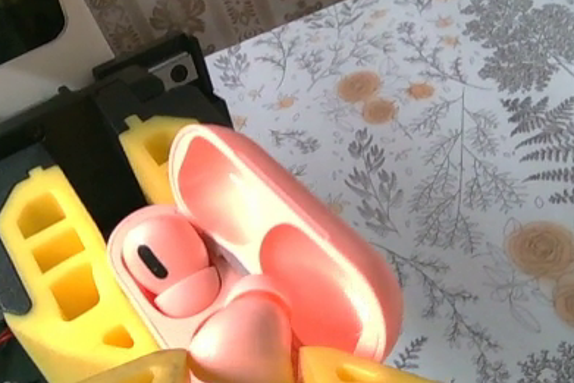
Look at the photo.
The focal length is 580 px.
the charging case distance from lens ... 0.10 meters
the earbud at 166,259 camera distance ... 0.11 meters
the earbud at 166,259 end-to-end length ... 0.02 meters
direct distance the earbud at 166,259–the charging case at 260,222 ... 0.02 meters
